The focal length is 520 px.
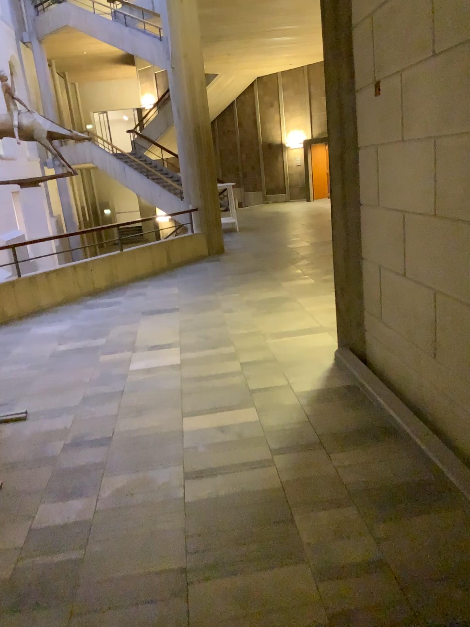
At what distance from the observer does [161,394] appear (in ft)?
12.8

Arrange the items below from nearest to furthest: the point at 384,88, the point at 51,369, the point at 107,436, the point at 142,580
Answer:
the point at 142,580, the point at 384,88, the point at 107,436, the point at 51,369

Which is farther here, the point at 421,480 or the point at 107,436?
the point at 107,436

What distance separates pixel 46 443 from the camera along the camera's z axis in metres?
3.31

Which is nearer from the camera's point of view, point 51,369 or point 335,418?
point 335,418

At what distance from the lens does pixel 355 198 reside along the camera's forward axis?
12.8 ft

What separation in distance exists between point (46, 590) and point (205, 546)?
67cm

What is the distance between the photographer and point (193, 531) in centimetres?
238

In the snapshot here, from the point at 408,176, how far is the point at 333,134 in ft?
3.53

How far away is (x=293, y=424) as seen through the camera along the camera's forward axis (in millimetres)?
3262

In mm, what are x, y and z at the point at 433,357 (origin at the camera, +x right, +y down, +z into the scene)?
(1130, 289, 2949)

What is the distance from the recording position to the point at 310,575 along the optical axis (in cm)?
205

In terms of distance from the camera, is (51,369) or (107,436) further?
(51,369)

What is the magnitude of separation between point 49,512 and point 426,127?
273cm

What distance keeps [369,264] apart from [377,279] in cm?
16

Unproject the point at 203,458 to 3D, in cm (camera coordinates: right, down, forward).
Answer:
(-18, 87, 298)

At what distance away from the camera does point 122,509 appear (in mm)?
2584

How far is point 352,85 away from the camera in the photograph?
3650mm

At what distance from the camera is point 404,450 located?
2.84 meters

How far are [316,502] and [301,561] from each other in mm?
387

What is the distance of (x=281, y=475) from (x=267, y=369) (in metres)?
1.49

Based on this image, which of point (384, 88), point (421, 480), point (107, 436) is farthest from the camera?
point (107, 436)

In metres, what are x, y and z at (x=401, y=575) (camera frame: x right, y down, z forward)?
(0.65, 1.04, 2.01)
